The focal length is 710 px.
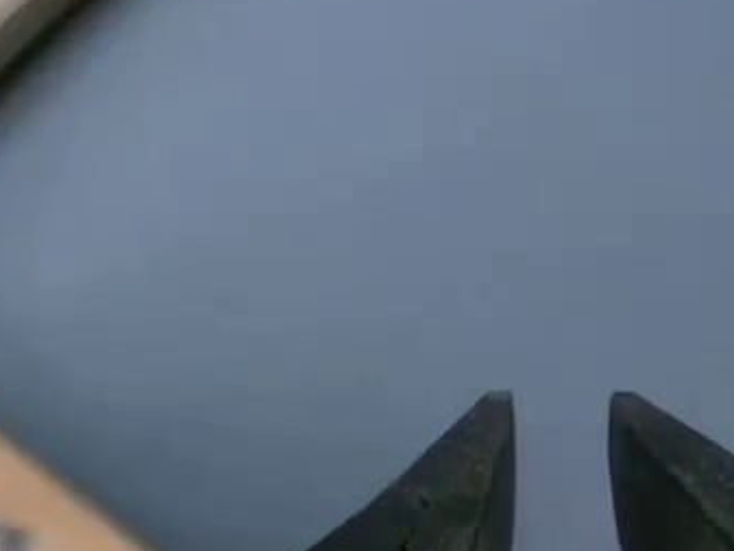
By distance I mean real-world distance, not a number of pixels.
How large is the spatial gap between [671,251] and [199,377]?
0.223 meters

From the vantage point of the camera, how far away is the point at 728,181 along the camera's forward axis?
0.319 m

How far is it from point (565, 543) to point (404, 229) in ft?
0.517

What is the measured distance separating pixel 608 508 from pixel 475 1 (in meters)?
0.258

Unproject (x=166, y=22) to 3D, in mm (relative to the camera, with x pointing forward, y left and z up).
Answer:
(381, 98, 127)

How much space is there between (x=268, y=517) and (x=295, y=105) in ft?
0.632

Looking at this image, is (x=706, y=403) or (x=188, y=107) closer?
(x=706, y=403)

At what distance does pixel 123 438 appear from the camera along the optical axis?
0.326m

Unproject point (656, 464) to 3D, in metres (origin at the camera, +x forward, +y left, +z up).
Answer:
(0.074, -0.032, -0.021)

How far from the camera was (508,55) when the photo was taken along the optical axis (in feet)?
1.156

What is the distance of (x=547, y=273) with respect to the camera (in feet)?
1.049

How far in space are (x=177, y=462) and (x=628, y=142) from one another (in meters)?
0.254

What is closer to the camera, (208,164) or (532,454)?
(532,454)

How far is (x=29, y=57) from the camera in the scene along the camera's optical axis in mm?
383

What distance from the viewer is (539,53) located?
0.351m

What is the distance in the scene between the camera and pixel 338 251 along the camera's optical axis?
33.5cm

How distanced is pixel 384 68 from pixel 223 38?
83 millimetres

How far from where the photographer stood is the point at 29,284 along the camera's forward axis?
352 millimetres

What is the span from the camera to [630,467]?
0.082 m

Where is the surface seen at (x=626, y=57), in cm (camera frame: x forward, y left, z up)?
(34.4, -13.1, 11.1)

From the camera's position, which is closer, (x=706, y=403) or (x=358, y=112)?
(x=706, y=403)
